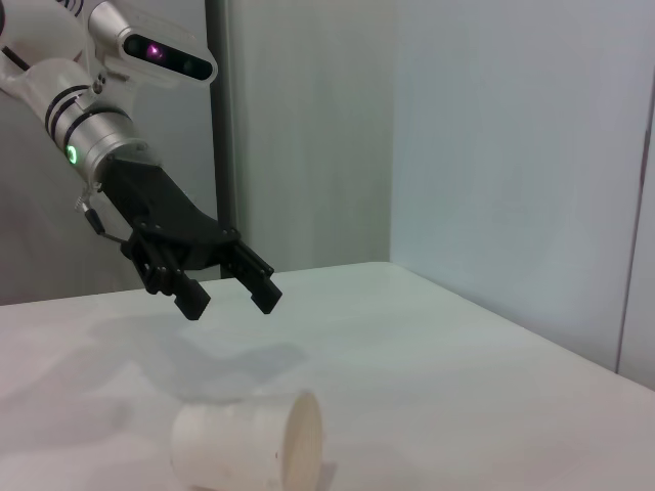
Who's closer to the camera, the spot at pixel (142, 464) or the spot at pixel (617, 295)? The spot at pixel (142, 464).
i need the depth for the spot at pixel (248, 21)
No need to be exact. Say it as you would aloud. One hundred eighty-six centimetres.
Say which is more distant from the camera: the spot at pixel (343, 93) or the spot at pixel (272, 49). The spot at pixel (272, 49).
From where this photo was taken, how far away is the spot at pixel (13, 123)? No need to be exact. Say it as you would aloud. One hundred eighty-two centimetres.
